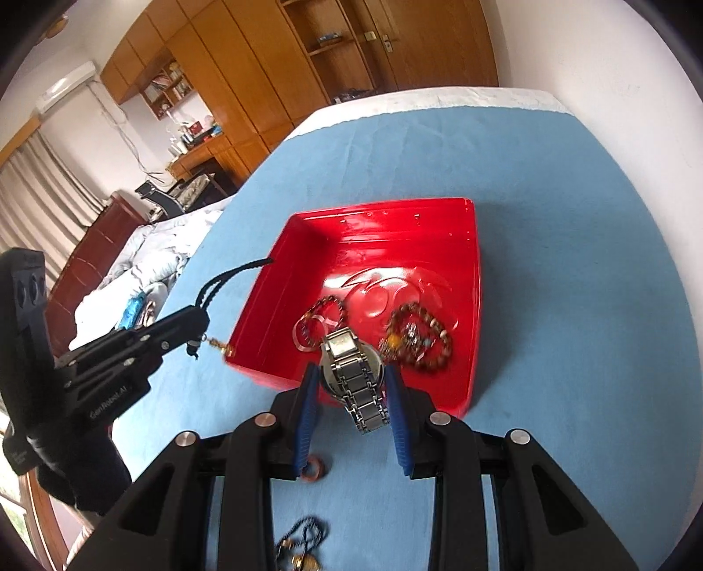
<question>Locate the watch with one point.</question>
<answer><352, 365></answer>
